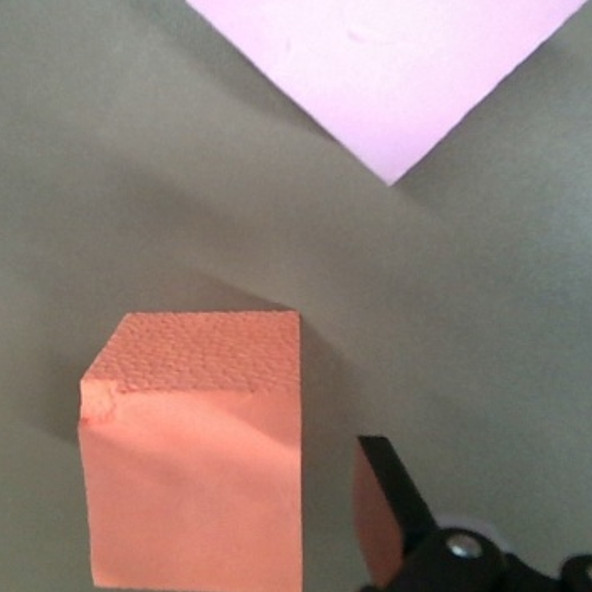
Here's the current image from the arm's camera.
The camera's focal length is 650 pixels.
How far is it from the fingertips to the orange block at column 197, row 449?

approx 0.010 m

